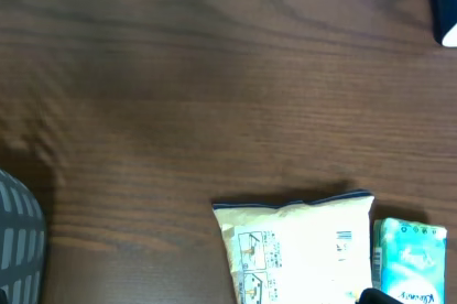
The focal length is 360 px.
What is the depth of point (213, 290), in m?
0.321
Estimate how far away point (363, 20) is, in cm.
35.9
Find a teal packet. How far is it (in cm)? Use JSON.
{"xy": [410, 242], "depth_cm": 29.7}
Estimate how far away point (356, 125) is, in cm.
34.3
